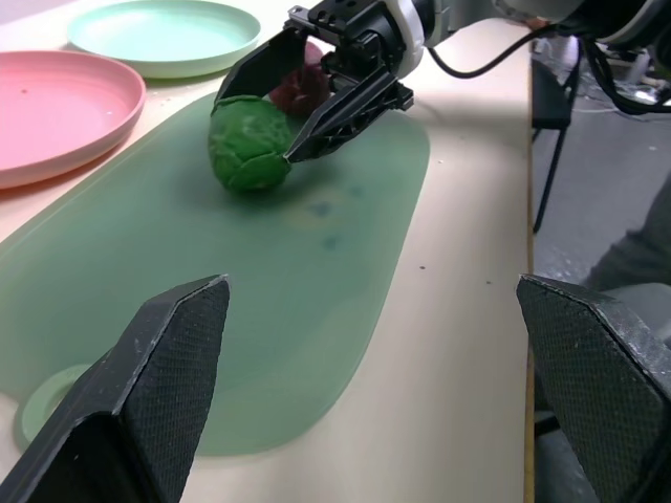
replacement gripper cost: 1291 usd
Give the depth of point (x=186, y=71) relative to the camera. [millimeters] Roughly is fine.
380mm
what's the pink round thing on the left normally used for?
serving food
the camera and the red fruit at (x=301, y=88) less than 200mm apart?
No
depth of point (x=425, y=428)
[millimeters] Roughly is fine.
171mm
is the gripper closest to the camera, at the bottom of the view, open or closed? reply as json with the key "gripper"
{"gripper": "open"}
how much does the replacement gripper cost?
the replacement gripper costs 1291 usd.
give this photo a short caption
robot grippers at work over a table
